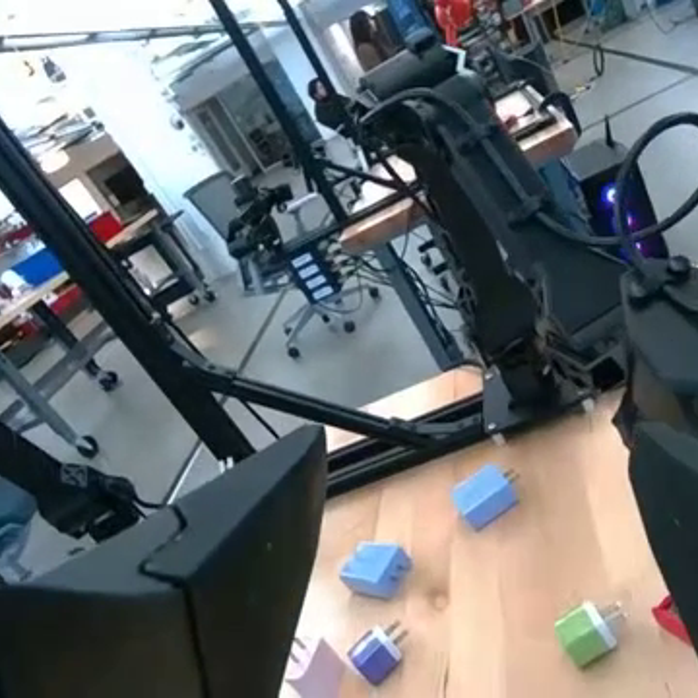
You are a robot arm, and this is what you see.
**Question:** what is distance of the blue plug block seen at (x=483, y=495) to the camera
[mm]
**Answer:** about 613 millimeters

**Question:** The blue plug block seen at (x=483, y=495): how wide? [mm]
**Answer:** about 62 millimeters

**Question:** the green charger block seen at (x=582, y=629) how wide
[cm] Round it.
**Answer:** about 3 centimeters

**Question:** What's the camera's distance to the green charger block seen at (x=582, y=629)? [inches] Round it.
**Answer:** about 17 inches

